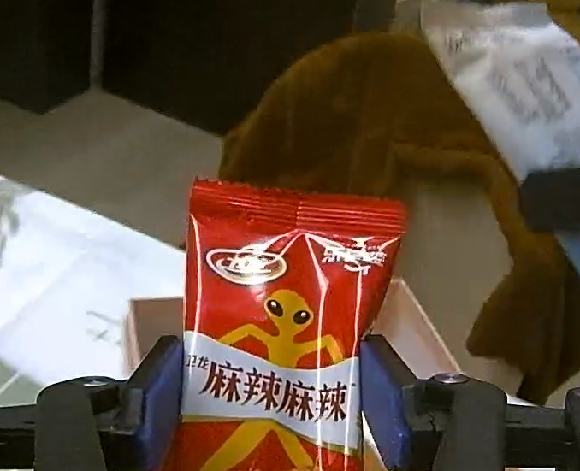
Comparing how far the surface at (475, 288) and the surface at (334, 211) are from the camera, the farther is the surface at (475, 288).
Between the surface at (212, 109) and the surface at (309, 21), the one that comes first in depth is the surface at (309, 21).
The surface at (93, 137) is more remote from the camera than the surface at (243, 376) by 2.04 m.
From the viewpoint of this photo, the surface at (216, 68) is 2.19 m away.
